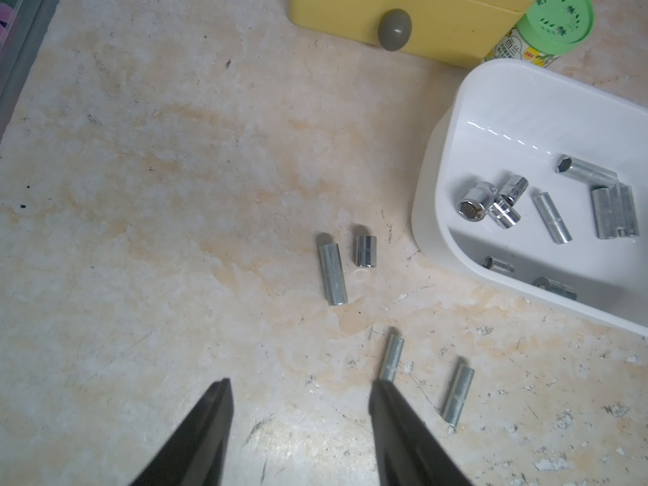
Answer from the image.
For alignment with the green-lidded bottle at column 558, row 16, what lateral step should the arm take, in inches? 8.7 inches right
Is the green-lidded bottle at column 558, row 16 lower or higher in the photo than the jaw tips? Higher
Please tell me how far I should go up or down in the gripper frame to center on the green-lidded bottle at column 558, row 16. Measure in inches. 5.4 inches up
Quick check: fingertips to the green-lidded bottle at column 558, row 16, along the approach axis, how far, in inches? Around 9.4 inches
